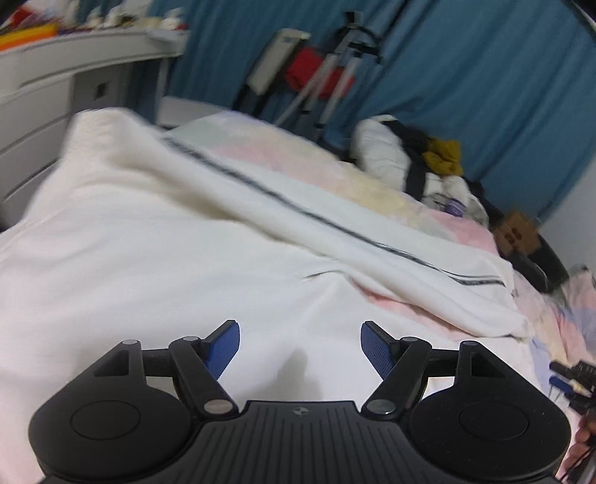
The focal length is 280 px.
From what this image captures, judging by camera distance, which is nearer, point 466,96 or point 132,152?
point 132,152

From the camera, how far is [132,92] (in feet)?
4.487

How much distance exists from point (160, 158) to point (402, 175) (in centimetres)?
108.9

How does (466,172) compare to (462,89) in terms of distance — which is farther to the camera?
(466,172)

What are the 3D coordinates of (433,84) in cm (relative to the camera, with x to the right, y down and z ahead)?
(75.7, -99.1, 124.8)

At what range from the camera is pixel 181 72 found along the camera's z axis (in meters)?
1.337

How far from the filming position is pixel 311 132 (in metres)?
1.348

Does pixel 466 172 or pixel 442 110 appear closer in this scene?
pixel 442 110

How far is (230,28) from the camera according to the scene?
115.7 centimetres

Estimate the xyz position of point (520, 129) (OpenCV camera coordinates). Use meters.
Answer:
(1.449, -0.845, 1.274)

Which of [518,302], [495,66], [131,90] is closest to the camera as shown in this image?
[518,302]

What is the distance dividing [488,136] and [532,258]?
88.2cm

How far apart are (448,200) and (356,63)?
784 mm

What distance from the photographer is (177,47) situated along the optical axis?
3.592 ft

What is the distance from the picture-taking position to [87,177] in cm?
22.7

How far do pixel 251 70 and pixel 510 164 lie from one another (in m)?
1.742

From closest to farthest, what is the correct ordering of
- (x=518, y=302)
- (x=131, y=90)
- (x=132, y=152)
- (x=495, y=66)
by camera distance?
(x=132, y=152)
(x=518, y=302)
(x=495, y=66)
(x=131, y=90)

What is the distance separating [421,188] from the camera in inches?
45.06

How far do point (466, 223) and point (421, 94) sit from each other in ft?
3.289

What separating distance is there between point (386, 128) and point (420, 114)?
299 mm

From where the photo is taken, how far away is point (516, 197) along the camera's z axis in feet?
5.143

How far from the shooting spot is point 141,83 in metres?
1.335

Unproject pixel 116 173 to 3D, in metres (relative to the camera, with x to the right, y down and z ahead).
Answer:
(-0.204, -0.092, 0.250)
